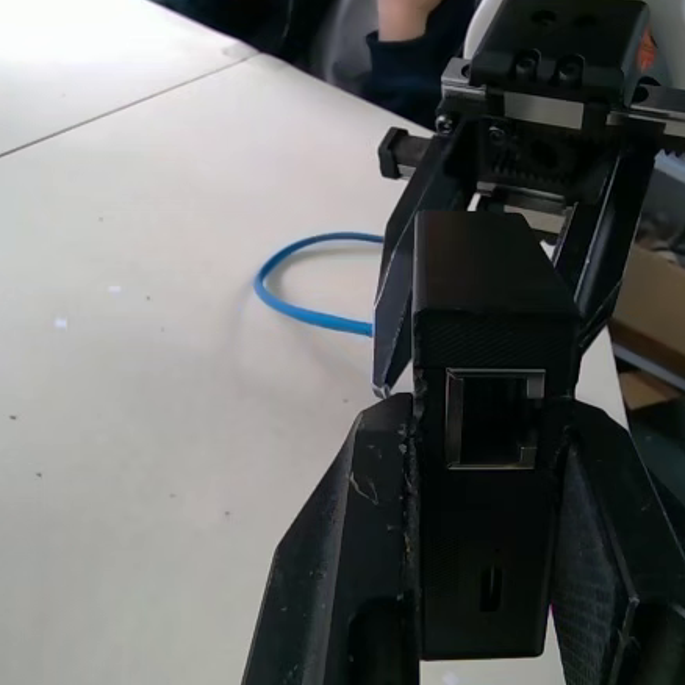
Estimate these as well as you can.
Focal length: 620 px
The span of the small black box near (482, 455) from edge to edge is 0.8in.
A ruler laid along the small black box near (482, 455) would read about 2.8in.
